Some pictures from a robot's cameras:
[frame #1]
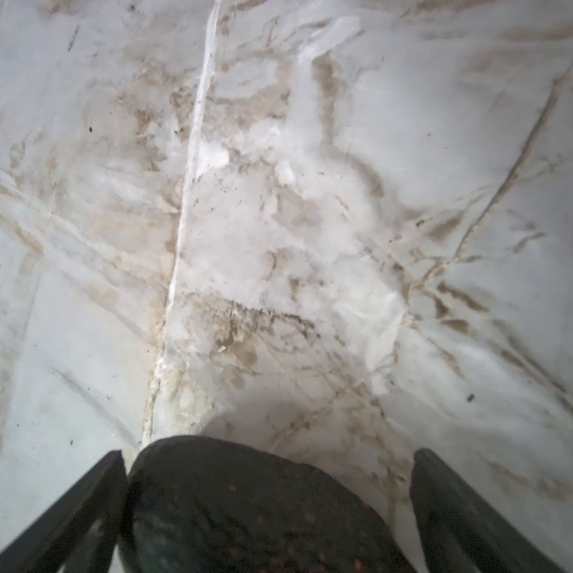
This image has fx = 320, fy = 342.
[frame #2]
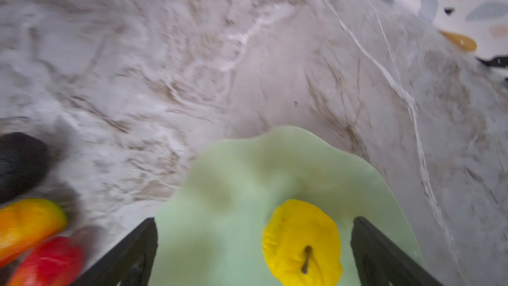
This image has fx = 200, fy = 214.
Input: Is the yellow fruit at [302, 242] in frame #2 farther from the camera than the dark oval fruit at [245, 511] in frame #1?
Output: yes
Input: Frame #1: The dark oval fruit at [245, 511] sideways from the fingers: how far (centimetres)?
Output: left 0.5 centimetres
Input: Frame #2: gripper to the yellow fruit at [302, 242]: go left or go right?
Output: right
